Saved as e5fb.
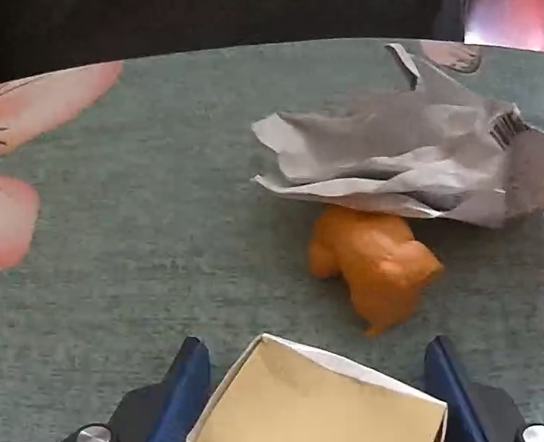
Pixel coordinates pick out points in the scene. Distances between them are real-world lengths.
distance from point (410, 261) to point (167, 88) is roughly 145mm
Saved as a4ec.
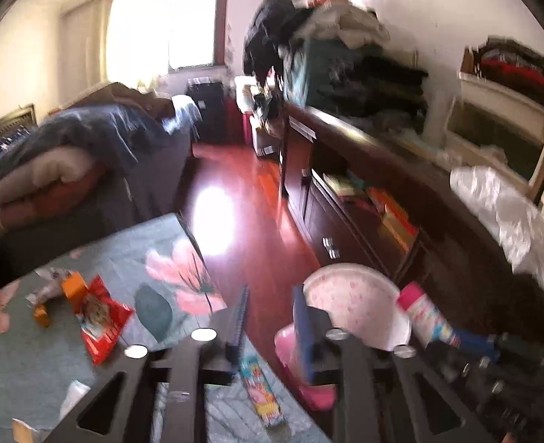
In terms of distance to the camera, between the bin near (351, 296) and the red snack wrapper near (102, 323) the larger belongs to the bin.
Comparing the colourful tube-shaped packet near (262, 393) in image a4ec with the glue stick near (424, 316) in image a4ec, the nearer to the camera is the glue stick.
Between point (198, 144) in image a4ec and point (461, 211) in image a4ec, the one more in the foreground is point (461, 211) in image a4ec.
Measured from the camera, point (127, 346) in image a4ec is 199mm away.
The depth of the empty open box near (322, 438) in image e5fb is 90mm.
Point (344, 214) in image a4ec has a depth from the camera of 724mm.
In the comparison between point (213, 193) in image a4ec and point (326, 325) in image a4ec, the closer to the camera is point (326, 325) in image a4ec.
